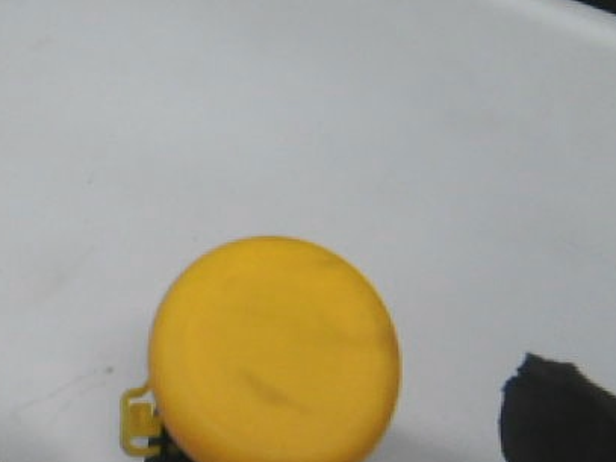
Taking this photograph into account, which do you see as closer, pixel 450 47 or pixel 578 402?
pixel 578 402

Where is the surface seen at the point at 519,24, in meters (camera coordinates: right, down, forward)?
(0.068, -0.066, 0.248)

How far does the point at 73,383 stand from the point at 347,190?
89 millimetres

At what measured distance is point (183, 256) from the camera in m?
0.191

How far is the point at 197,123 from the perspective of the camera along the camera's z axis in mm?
209

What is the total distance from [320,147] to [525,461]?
0.127m

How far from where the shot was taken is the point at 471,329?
19.7 centimetres

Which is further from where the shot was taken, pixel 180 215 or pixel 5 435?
pixel 180 215

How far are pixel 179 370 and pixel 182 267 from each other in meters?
0.087

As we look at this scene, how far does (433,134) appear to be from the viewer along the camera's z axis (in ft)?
0.730

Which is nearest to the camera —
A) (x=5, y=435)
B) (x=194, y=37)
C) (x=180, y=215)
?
(x=5, y=435)

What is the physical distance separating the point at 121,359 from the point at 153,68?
87 millimetres

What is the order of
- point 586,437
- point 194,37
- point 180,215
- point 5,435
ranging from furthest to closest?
point 194,37 → point 180,215 → point 5,435 → point 586,437

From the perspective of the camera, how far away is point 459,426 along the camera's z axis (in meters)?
0.185

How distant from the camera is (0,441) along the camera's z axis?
16.3 cm

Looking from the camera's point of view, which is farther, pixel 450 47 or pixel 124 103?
pixel 450 47

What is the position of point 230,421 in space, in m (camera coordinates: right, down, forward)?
(-0.011, 0.026, 0.102)

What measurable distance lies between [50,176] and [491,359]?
0.124 meters

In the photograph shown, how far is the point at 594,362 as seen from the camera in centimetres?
19.9

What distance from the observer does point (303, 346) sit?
108 mm

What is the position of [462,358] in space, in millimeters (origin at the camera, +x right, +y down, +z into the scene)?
(39, 32, 193)

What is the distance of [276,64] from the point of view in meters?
0.223

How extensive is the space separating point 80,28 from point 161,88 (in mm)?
31
